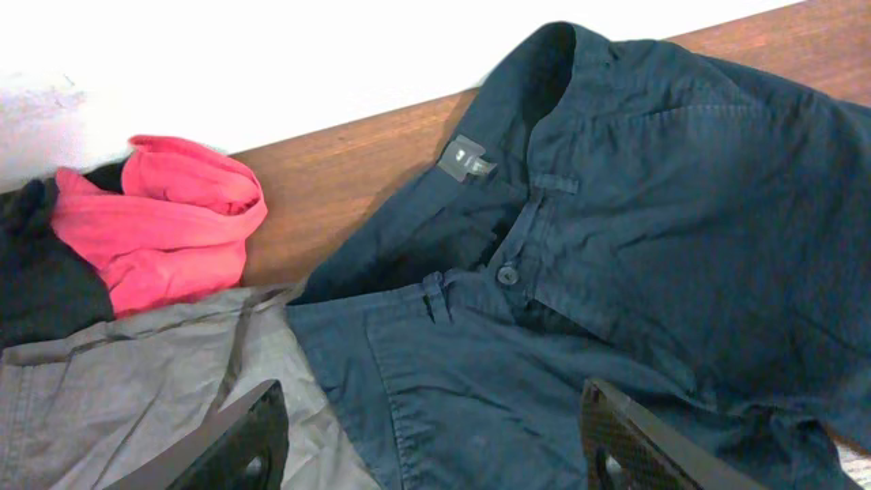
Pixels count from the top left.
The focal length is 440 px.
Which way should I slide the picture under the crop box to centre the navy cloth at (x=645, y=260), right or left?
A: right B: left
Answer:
B: left
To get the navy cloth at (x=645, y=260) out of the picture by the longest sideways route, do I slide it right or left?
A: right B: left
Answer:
B: left
